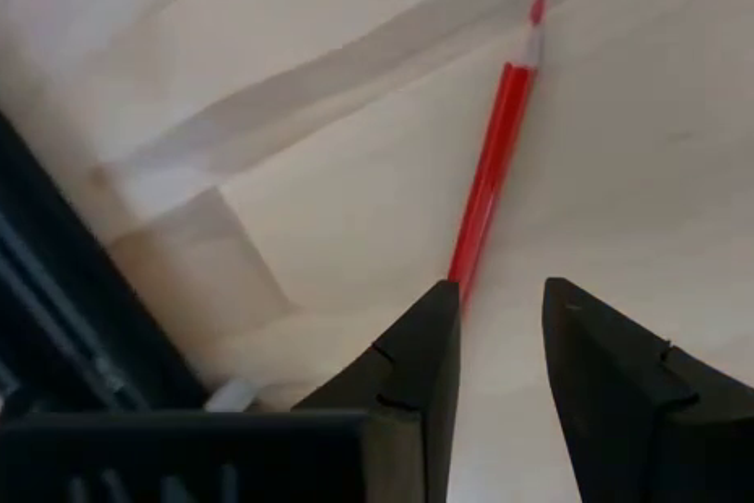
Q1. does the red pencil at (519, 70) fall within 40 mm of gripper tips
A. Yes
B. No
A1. B

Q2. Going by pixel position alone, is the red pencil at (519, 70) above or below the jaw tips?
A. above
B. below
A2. A

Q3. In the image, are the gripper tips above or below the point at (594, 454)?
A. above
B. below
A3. A

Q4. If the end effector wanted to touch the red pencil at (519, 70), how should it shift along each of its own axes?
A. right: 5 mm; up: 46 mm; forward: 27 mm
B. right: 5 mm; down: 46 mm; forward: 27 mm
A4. A

